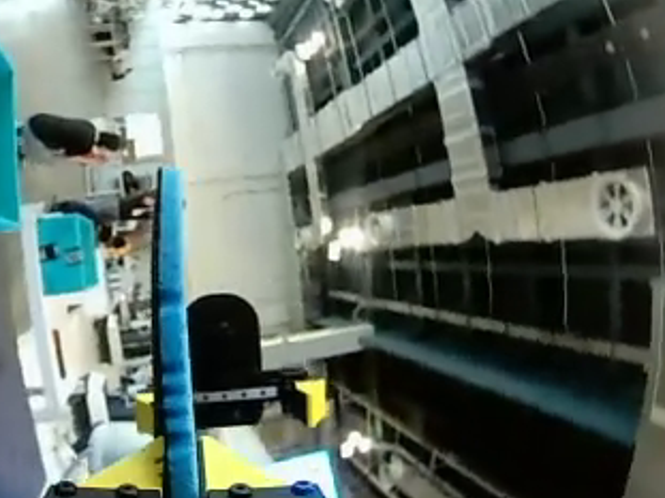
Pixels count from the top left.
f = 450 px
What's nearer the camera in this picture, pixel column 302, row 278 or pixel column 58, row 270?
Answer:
pixel column 58, row 270
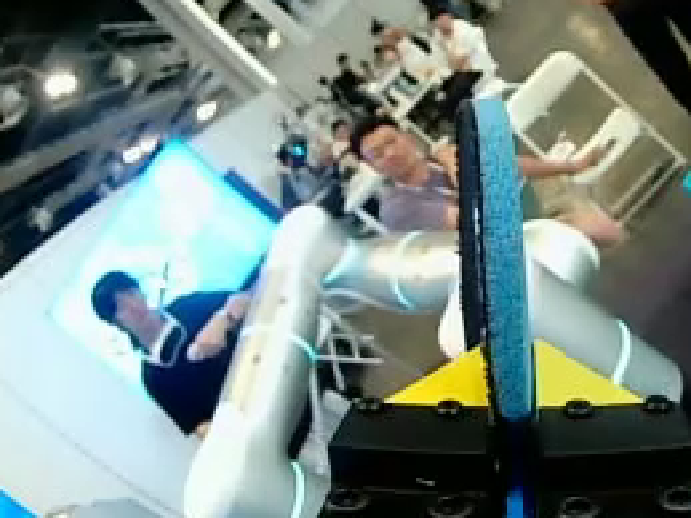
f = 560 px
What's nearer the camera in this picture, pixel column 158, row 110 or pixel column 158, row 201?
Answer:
pixel column 158, row 201
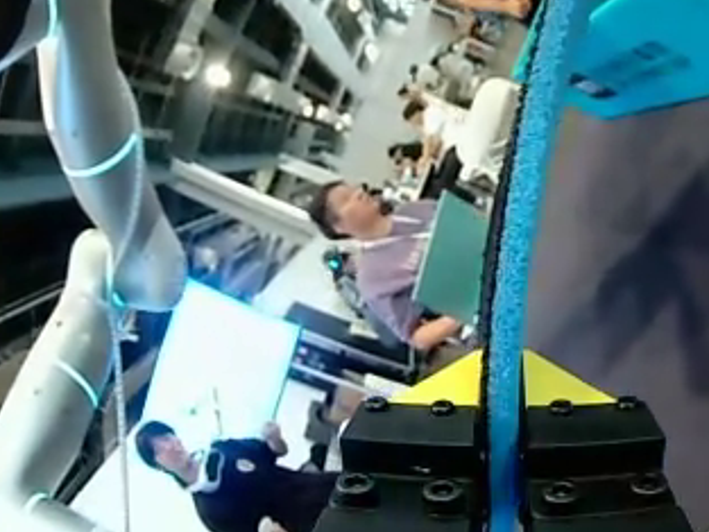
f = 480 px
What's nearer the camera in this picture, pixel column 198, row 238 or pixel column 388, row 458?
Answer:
pixel column 388, row 458
